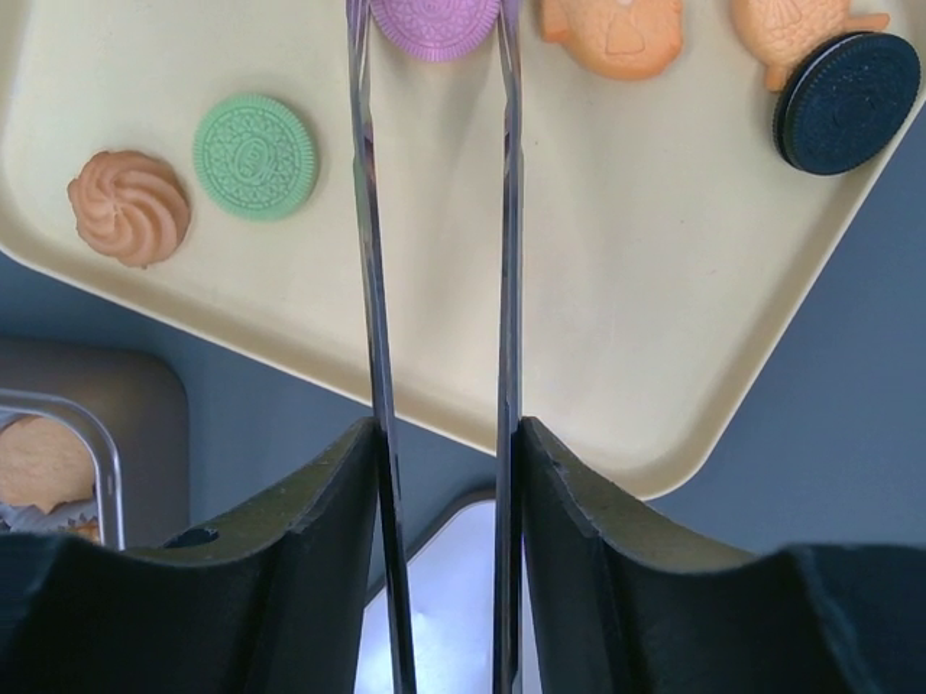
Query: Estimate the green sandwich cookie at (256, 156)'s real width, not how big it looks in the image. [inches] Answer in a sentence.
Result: The estimated width of the green sandwich cookie at (256, 156) is 1.8 inches.
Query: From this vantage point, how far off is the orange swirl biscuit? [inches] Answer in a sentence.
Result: From the viewpoint of this photo, the orange swirl biscuit is 7.9 inches away.
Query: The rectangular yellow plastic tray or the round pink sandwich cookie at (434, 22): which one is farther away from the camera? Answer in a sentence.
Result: Of the two, the rectangular yellow plastic tray and the round pink sandwich cookie at (434, 22), the farther is the rectangular yellow plastic tray.
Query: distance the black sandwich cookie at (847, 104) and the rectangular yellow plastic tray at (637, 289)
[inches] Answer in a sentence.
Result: The estimated distance from the rectangular yellow plastic tray to the black sandwich cookie at (847, 104) is 3.6 inches.
